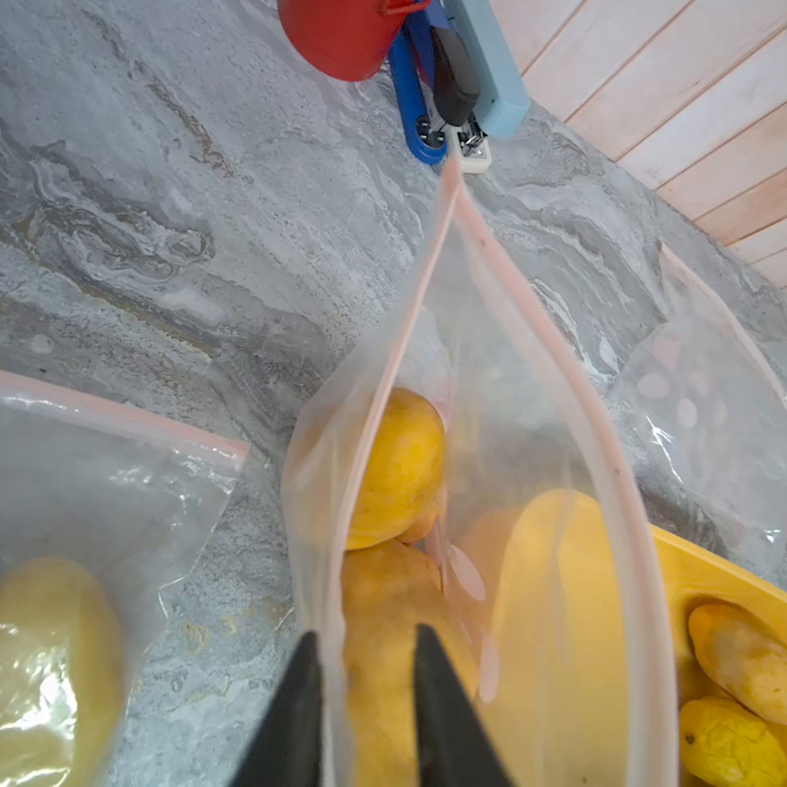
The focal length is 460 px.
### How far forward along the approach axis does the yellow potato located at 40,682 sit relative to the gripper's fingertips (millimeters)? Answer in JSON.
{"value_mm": 43}

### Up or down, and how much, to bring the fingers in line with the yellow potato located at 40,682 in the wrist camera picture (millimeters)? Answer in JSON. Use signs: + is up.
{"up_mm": -80}

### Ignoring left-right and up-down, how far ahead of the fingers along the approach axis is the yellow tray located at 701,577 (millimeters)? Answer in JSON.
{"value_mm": 195}

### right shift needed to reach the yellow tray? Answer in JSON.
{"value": true}

